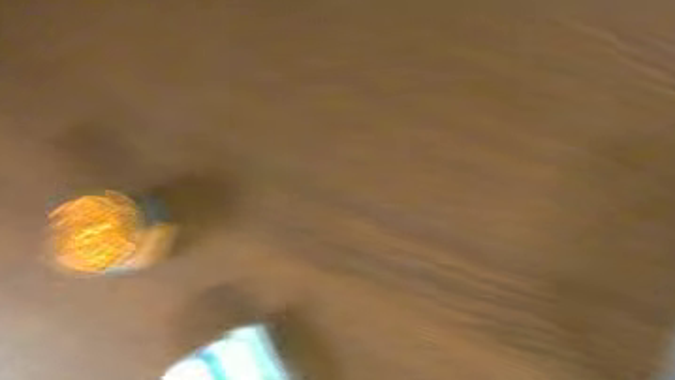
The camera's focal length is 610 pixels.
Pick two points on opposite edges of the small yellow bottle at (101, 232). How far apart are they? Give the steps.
Actual span ≈ 7.1 cm
Edges: (51, 240), (170, 223)
Span in pixels = √((170 − 51)² + (240 − 223)²) = 120 px
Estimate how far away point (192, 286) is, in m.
0.354
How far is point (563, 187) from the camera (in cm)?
35.8
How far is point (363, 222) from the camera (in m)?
0.357
